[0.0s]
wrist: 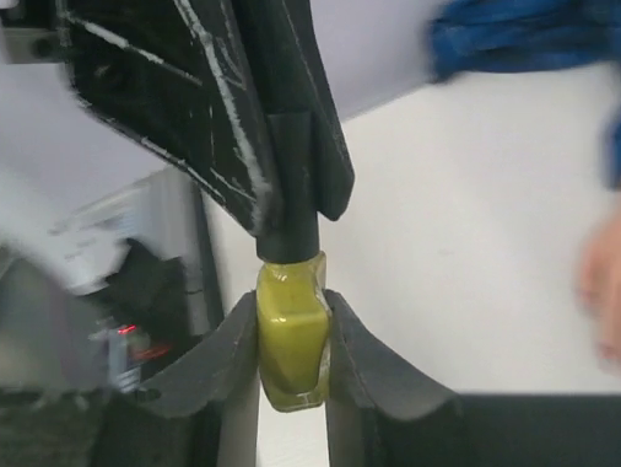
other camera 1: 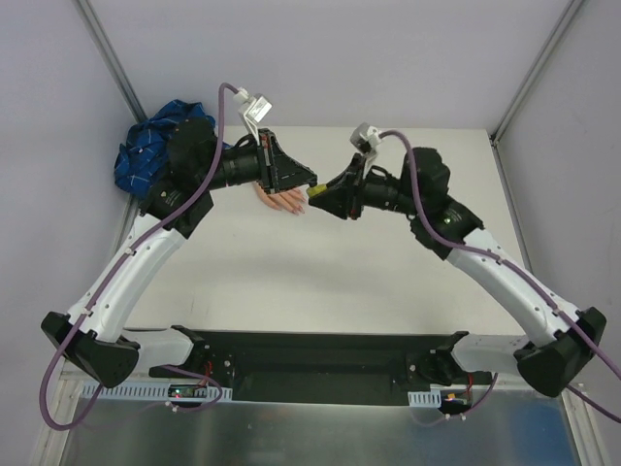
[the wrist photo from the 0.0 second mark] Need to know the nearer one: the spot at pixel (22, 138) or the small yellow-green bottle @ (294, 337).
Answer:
the small yellow-green bottle @ (294, 337)
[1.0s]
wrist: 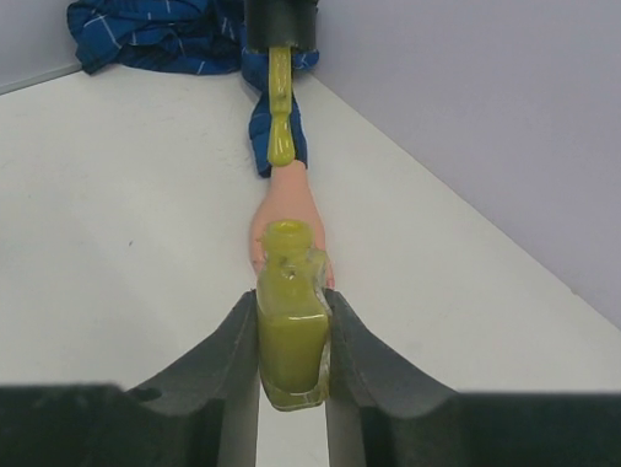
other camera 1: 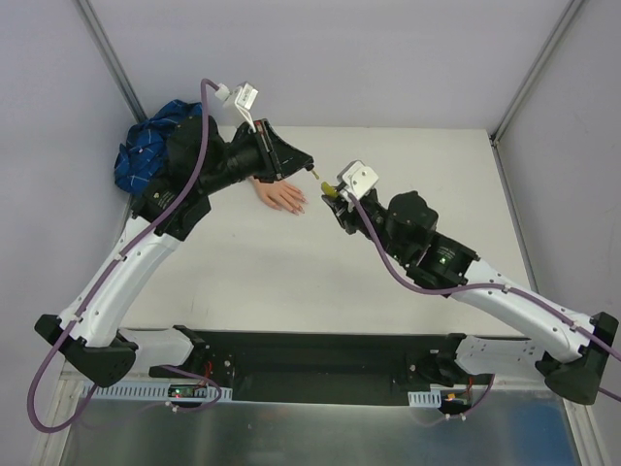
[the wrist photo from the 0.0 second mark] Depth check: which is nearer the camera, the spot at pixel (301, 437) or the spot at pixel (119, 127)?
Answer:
the spot at pixel (119, 127)
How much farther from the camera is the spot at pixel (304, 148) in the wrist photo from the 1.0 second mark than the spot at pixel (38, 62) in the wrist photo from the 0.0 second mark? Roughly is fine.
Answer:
20 in
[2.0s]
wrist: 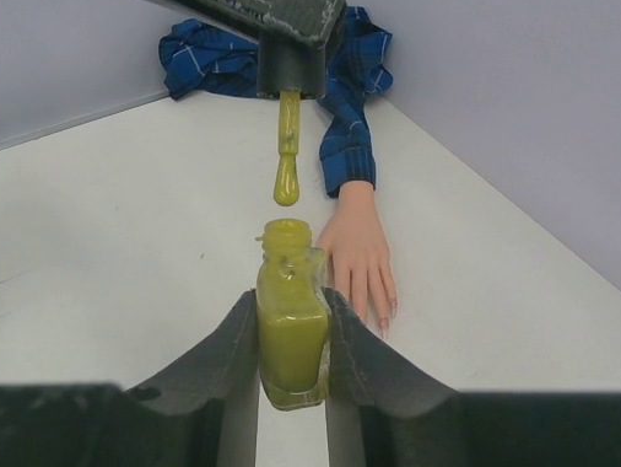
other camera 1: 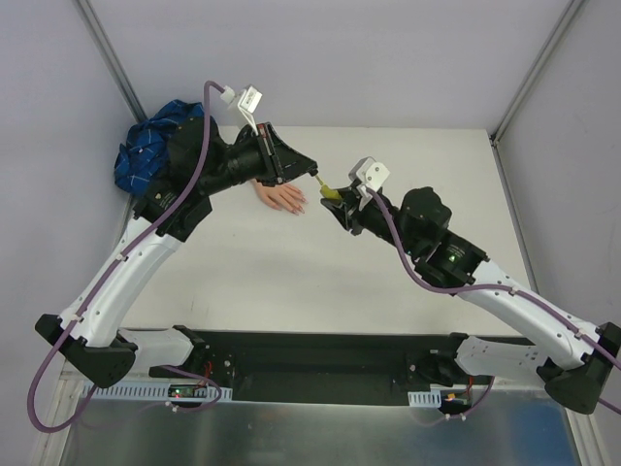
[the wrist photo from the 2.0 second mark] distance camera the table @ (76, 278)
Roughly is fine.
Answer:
21 in
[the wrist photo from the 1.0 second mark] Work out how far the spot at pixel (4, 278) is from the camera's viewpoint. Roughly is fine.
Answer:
19 in
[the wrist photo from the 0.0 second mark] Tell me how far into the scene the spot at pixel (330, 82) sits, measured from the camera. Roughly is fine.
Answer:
31 in
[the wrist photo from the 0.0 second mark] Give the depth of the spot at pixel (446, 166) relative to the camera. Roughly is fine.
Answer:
25 in
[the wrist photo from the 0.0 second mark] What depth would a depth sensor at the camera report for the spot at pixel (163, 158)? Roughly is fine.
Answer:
5 in
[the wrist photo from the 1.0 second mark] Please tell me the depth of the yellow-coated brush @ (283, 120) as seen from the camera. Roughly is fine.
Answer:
4 in
